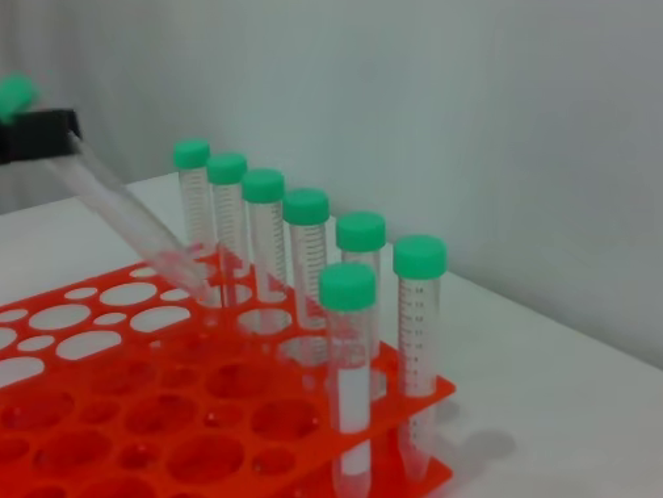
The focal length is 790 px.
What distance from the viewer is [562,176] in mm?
461

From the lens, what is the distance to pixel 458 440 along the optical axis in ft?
1.267

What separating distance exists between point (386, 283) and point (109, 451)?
26.1cm

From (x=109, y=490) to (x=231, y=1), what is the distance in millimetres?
476

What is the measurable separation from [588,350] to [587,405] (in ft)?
0.180

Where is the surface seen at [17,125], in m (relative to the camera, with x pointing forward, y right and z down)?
(0.342, -0.132, -0.052)

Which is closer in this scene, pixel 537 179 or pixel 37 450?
pixel 37 450

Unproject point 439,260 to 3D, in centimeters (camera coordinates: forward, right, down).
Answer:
(30.3, 4.1, 0.5)

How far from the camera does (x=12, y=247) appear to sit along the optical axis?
61.1 centimetres

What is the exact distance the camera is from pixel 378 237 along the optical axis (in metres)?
0.329

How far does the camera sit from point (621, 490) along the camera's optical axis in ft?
1.154

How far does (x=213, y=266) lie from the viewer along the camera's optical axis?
1.459 feet

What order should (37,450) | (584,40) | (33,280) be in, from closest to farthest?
(37,450) < (584,40) < (33,280)

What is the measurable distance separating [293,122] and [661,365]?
0.349 meters

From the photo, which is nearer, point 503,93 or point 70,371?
point 70,371

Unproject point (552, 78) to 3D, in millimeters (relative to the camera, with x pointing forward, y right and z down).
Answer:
(446, 124, -96)

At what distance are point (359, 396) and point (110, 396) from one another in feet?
0.385

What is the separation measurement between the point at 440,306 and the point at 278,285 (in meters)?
0.139

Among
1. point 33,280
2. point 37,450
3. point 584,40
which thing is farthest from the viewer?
point 33,280

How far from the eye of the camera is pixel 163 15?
761 mm

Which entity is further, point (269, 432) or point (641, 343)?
point (641, 343)

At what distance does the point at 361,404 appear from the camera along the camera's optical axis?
307 mm

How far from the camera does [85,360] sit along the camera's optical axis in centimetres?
37.8
